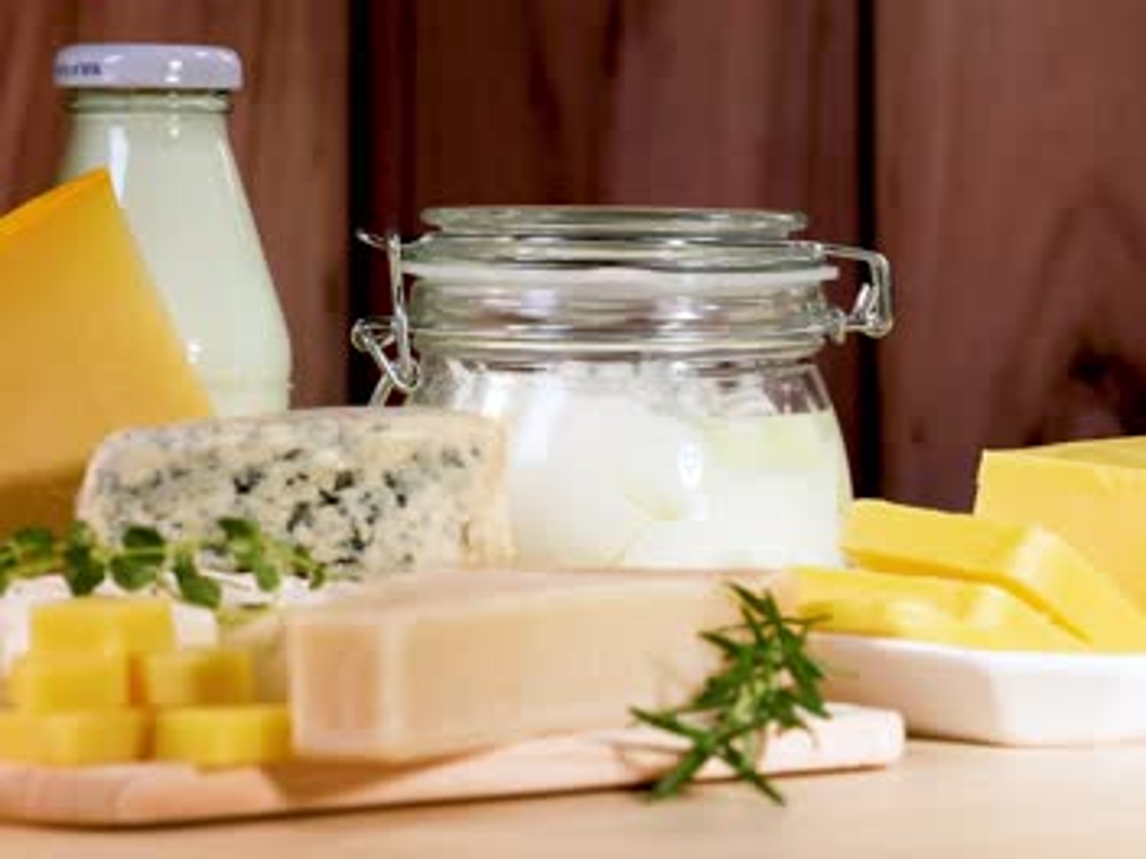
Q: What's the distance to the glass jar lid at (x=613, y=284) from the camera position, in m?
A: approx. 1.40 meters
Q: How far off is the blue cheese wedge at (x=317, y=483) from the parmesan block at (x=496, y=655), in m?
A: approx. 0.16 meters
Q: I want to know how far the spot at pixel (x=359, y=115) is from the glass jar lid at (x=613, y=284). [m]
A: approx. 0.46 meters
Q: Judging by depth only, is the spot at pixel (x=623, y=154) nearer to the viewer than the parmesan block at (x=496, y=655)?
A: no
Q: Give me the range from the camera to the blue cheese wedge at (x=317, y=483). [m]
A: approx. 1.33 meters
